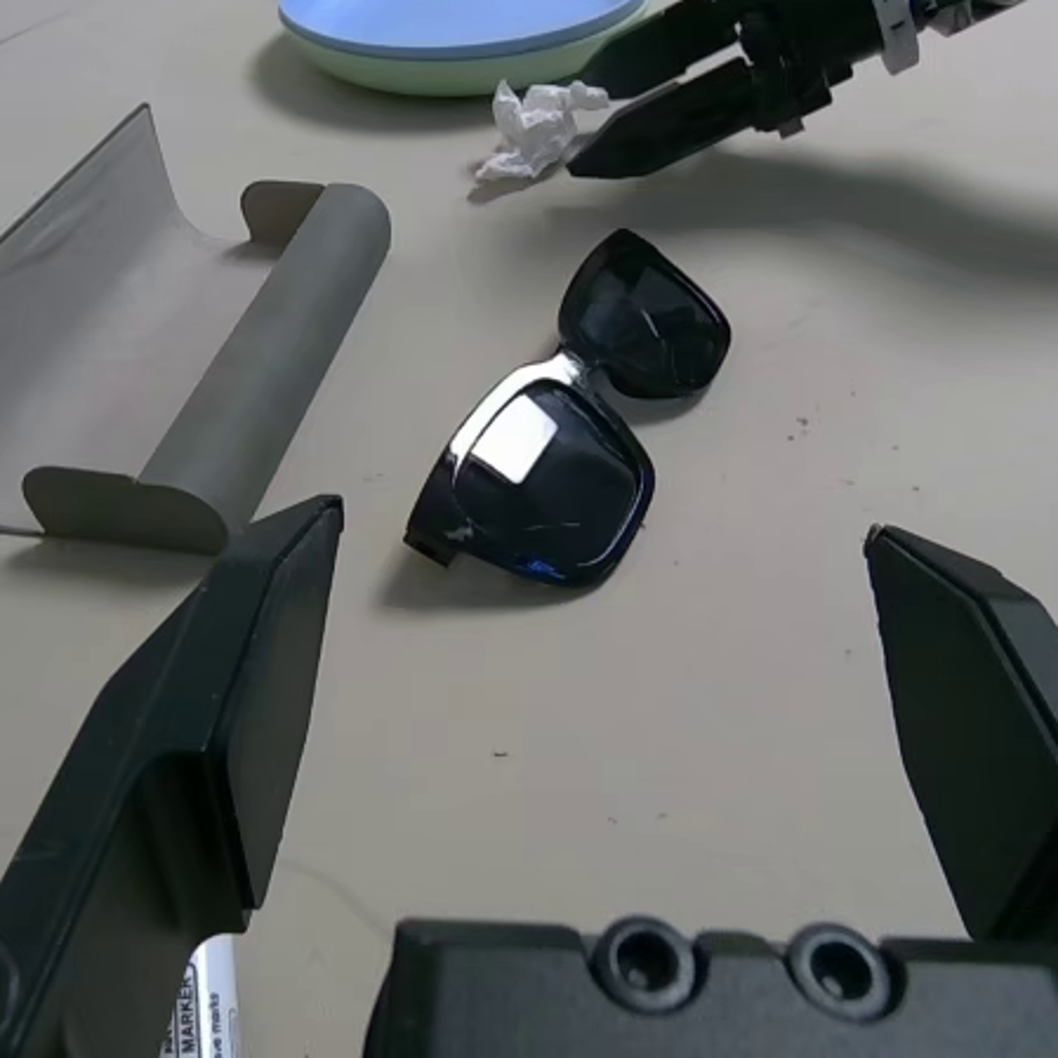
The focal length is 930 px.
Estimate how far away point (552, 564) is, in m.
0.238
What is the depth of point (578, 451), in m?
0.254
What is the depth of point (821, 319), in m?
0.317
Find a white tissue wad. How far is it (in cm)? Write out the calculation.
Position in the image: (536, 126)
Edges: (543, 86), (543, 170)
Size in the image = 170 − 86 = 84 px
Physical size ≈ 3.3 cm
Depth = focal length × physical size / size in the image = 930 × 3.3 / 84 = 36.5 cm
